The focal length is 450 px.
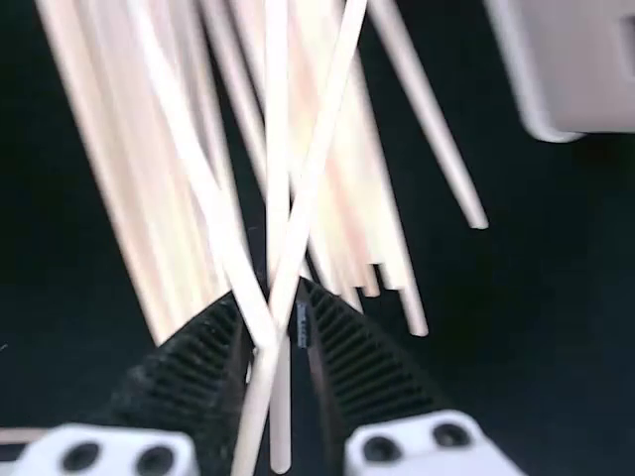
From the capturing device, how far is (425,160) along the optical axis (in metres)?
0.20

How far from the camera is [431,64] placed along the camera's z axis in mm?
194

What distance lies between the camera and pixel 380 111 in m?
0.19

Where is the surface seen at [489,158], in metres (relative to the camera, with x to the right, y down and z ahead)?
(0.081, -0.034, 0.208)

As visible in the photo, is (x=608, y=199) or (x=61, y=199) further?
(x=608, y=199)

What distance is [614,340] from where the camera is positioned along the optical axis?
24.4 centimetres

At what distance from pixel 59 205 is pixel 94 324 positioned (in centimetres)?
5.0

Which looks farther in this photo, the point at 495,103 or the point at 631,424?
the point at 631,424

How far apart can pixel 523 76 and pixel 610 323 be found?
141 millimetres

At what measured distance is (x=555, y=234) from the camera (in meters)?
0.22

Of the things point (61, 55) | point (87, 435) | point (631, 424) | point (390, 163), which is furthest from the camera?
point (631, 424)

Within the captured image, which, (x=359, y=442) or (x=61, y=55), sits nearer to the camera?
(x=359, y=442)

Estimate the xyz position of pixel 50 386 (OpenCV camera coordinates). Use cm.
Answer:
(-10.7, 6.3, 18.4)

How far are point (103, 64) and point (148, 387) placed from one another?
13.1cm

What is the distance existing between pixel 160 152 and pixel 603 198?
0.694 ft

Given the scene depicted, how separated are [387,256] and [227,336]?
0.11 meters

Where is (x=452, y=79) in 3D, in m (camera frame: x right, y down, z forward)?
(0.061, -0.066, 0.197)

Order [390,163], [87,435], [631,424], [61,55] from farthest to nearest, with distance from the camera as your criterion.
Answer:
[631,424] > [390,163] > [61,55] > [87,435]

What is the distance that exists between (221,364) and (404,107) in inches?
5.51

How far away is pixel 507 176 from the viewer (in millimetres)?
211

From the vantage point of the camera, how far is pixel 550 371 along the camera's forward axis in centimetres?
23.8

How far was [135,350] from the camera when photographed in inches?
7.45

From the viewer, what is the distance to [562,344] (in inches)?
9.30
